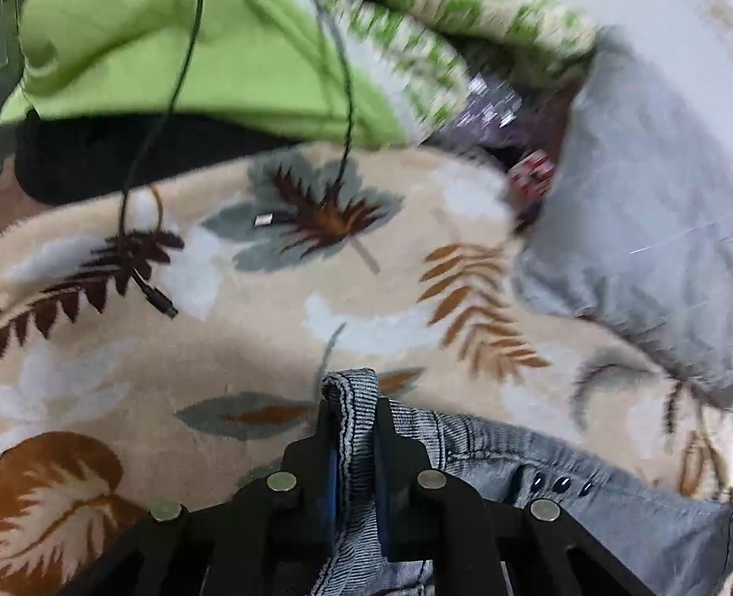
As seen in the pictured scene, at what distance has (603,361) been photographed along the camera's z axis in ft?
1.232

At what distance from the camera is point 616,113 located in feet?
1.065

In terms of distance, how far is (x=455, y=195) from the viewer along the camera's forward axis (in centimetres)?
38.1

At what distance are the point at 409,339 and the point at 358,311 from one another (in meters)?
0.044

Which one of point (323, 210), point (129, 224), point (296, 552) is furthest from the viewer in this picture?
point (323, 210)

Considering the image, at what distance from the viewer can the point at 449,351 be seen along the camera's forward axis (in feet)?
0.938

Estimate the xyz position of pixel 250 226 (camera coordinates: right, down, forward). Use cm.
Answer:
(-9.0, -5.6, 27.6)

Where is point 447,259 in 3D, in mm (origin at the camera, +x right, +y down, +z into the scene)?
(75, -36, 337)

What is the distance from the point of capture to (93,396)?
0.551 ft

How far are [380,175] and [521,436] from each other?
0.273 meters

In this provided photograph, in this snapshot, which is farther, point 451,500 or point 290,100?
point 290,100

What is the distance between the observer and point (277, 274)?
266 mm

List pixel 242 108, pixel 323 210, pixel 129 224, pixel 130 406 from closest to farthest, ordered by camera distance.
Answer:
pixel 130 406, pixel 129 224, pixel 242 108, pixel 323 210

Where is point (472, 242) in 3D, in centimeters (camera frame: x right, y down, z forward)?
(10.8, -5.6, 36.4)

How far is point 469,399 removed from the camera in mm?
271

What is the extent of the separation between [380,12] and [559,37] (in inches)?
8.41

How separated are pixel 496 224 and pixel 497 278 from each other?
0.075 m

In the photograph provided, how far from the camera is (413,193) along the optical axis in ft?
1.174

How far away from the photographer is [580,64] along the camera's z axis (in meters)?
0.350

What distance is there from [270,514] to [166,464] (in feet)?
0.487

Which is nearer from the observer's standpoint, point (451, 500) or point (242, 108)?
point (451, 500)

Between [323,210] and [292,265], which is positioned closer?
[292,265]

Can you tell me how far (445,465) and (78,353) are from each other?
215 mm
